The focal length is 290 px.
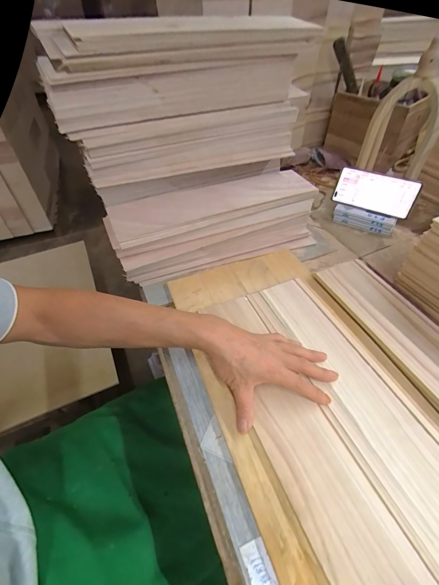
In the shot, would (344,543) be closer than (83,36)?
Yes

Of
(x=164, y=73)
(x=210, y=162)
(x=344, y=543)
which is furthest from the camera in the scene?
(x=210, y=162)

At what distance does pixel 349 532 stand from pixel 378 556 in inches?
1.06

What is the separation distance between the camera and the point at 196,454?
0.340 meters

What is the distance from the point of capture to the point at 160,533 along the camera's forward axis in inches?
13.90

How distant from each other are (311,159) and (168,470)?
85.7 cm

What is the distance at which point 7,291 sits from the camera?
30.0 centimetres

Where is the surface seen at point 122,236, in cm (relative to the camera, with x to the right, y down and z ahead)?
(-15.0, -8.6, 43.9)

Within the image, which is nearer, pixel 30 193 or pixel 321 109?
pixel 321 109

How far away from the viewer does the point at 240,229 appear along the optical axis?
52.9 centimetres

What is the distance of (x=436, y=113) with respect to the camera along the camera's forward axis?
1.647ft

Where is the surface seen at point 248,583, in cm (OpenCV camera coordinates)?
(2.6, 26.6, 26.0)

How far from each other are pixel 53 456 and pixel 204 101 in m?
0.558

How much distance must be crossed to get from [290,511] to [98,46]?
1.861ft

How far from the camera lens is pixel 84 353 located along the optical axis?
2.275ft

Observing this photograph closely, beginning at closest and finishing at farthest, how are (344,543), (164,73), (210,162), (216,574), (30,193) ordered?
(344,543), (216,574), (164,73), (210,162), (30,193)

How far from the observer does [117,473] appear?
1.248 ft

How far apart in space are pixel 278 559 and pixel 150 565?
146mm

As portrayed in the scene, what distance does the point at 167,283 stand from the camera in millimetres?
518

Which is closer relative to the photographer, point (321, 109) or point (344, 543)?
point (344, 543)

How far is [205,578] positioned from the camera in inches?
12.60

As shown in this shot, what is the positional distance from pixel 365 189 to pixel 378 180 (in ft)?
0.096

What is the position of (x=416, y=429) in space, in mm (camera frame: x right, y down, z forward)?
(232, 162, 336)
